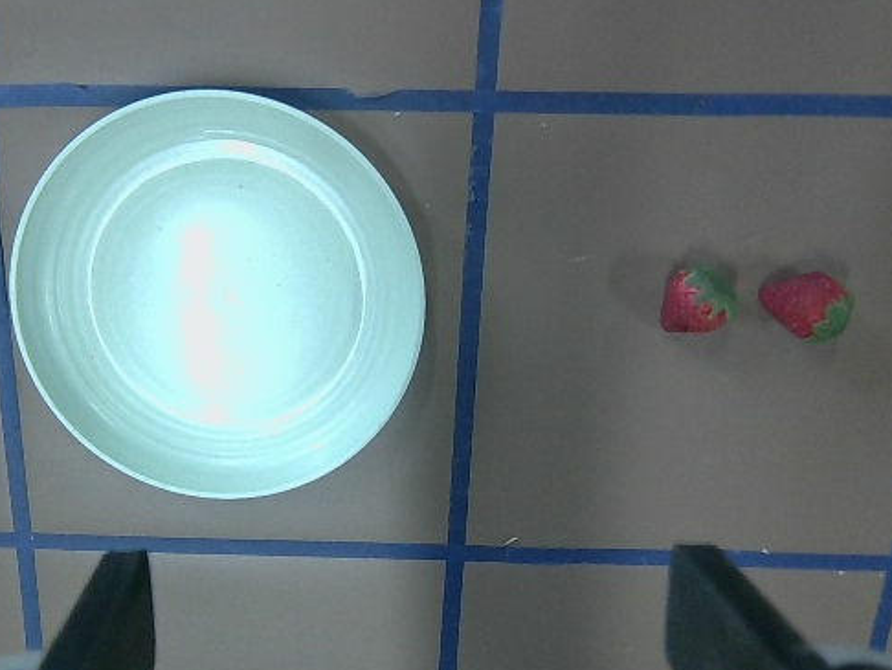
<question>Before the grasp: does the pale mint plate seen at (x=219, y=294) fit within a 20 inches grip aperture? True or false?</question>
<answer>True.</answer>
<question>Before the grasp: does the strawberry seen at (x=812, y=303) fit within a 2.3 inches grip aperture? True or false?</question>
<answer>True.</answer>
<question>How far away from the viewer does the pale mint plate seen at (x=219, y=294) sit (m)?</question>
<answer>0.423 metres.</answer>
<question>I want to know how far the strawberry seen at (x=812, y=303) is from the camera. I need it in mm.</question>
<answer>392 millimetres.</answer>
